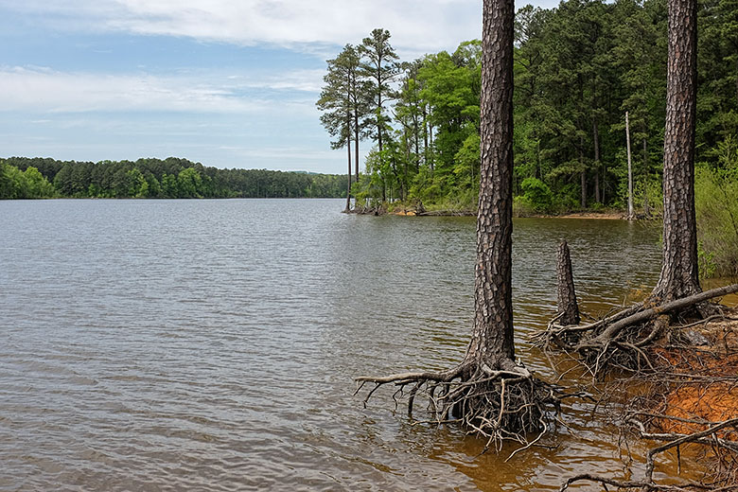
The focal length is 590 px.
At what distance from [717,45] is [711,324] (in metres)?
36.7

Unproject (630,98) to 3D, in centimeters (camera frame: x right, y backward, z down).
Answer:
(1797, -4028, -1011)

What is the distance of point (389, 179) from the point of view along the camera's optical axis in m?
60.3

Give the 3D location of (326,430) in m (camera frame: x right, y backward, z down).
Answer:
(-0.49, -6.80, 2.13)

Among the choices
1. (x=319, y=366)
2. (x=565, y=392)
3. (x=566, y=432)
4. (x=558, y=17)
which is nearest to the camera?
(x=566, y=432)

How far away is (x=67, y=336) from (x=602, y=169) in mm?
44698

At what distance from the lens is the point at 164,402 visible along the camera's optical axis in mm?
7668

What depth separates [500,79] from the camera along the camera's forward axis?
652cm

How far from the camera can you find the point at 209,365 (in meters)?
9.25

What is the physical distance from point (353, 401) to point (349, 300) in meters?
7.08

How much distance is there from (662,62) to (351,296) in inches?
1404

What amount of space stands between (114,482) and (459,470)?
3304 mm

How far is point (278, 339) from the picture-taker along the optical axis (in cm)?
1095

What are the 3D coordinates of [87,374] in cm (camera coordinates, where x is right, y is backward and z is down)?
(-420, -874, 191)

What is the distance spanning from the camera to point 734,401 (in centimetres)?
625

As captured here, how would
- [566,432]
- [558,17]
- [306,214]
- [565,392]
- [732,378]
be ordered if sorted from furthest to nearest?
[306,214]
[558,17]
[565,392]
[566,432]
[732,378]

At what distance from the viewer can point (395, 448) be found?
6250 millimetres

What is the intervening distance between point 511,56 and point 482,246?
2.12 m

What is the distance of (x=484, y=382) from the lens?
6.45 metres

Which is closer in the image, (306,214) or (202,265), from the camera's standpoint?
(202,265)

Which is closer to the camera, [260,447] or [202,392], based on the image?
[260,447]

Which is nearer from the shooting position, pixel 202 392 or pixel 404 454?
pixel 404 454

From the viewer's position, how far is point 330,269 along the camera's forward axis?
67.6ft
